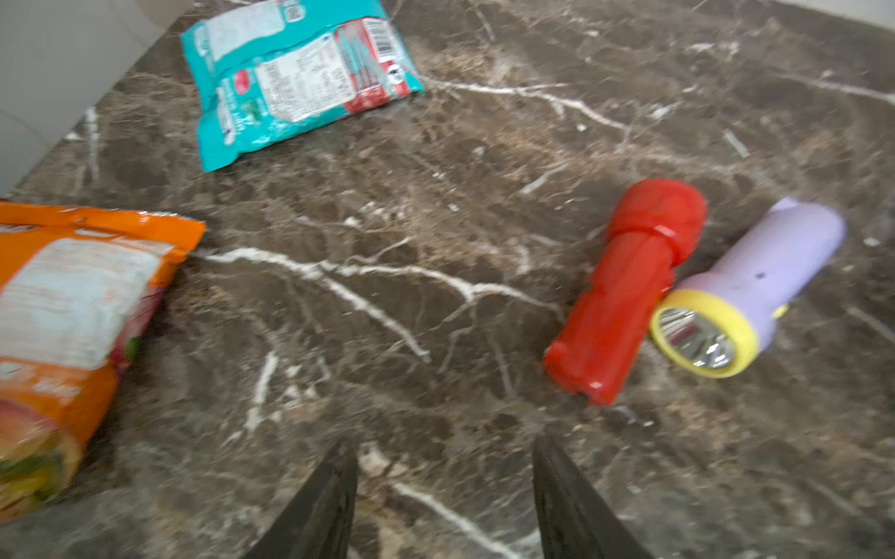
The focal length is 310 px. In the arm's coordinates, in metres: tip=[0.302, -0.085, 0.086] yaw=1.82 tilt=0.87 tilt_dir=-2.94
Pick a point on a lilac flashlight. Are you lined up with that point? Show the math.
Lilac flashlight: at (713, 324)
Spot straight below the gripper: (436, 440)
Gap right in the image ≈ 0.139 m
Gap up in the image ≈ 0.050 m
Image right, in the arm's axes = (cos(yaw), sin(yaw)) = (cos(1.82), sin(1.82)) = (-0.247, 0.969)
Image up, in the arm's axes = (-sin(yaw), cos(yaw)) = (-0.969, -0.247)
Move = gap right × image right + gap up × image up = 0.139 × (-0.247, 0.969) + 0.050 × (-0.969, -0.247) = (-0.083, 0.122) m
New position = tip + move = (0.302, -0.085) + (-0.083, 0.122) = (0.219, 0.037) m
Length of the move = √((-0.083)² + 0.122²) = 0.148 m
Lined up (within 0.02 m)? 0.148 ≥ 0.02, so no
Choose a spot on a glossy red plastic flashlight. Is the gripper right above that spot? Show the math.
Glossy red plastic flashlight: at (660, 212)
Spot straight below the gripper: (436, 440)
Gap right in the image ≈ 0.120 m
Gap up in the image ≈ 0.106 m
Image right, in the arm's axes = (cos(yaw), sin(yaw)) = (cos(1.82), sin(1.82)) = (-0.247, 0.969)
Image up, in the arm's axes = (-sin(yaw), cos(yaw)) = (-0.969, -0.247)
Move = gap right × image right + gap up × image up = 0.120 × (-0.247, 0.969) + 0.106 × (-0.969, -0.247) = (-0.132, 0.090) m
New position = tip + move = (0.302, -0.085) + (-0.132, 0.090) = (0.170, 0.005) m
Length of the move = √((-0.132)² + 0.090²) = 0.160 m
Lined up (within 0.02 m)? 0.160 ≥ 0.02, so no
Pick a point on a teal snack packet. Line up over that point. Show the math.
Teal snack packet: at (293, 64)
Spot straight below the gripper: (436, 440)
Gap right in the image ≈ -0.103 m
Gap up in the image ≈ 0.229 m
Image right, in the arm's axes = (cos(yaw), sin(yaw)) = (cos(1.82), sin(1.82)) = (-0.247, 0.969)
Image up, in the arm's axes = (-sin(yaw), cos(yaw)) = (-0.969, -0.247)
Move = gap right × image right + gap up × image up = -0.103 × (-0.247, 0.969) + 0.229 × (-0.969, -0.247) = (-0.196, -0.156) m
New position = tip + move = (0.302, -0.085) + (-0.196, -0.156) = (0.106, -0.241) m
Length of the move = √((-0.196)² + (-0.156)²) = 0.251 m
Already lined up (within 0.02 m)? 0.251 ≥ 0.02, so no
